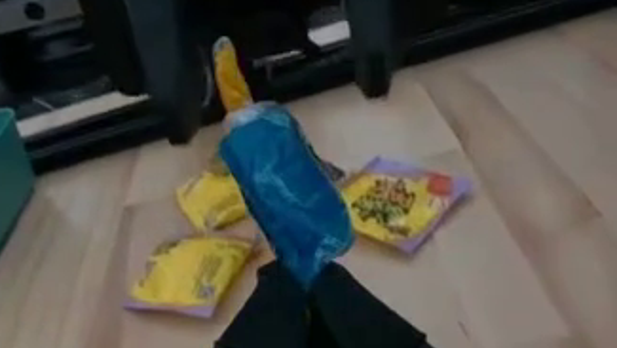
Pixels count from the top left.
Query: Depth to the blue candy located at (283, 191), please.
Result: The camera is 102 mm from the blue candy located at (283, 191).
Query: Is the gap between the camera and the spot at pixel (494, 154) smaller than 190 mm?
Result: no
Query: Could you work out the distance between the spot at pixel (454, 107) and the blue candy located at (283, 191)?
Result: Best guess: 442 mm.
